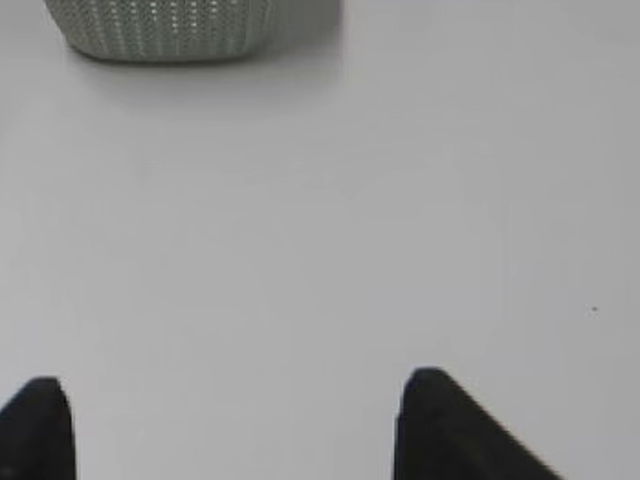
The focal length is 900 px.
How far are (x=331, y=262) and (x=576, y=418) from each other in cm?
12.1

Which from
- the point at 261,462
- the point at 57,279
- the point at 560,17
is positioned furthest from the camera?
the point at 560,17

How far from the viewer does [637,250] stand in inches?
16.71

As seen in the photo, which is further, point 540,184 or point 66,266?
point 540,184

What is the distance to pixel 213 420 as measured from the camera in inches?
13.95

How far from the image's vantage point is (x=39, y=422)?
0.10 m

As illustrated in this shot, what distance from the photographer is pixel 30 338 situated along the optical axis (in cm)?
37.2

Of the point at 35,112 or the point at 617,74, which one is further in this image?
the point at 617,74

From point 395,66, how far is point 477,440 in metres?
0.41

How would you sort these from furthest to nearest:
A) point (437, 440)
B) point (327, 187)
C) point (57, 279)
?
point (327, 187) > point (57, 279) > point (437, 440)

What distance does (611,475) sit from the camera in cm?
35.3

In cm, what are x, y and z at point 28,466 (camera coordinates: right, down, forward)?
(-3.1, 2.4, 9.3)

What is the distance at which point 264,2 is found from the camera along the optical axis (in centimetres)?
46.2

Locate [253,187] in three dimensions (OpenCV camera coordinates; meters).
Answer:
(-0.032, -0.025, 0.434)

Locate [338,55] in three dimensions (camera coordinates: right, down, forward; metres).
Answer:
(0.010, -0.101, 0.497)

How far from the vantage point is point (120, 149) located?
0.45 metres

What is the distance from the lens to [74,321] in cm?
37.8

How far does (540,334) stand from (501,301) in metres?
0.02

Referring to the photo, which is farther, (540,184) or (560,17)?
(560,17)

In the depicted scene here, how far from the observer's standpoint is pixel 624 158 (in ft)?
1.51

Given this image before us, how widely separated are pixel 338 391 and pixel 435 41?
0.755 feet

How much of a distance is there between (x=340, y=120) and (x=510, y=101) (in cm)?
9.1

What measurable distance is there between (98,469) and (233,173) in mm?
163
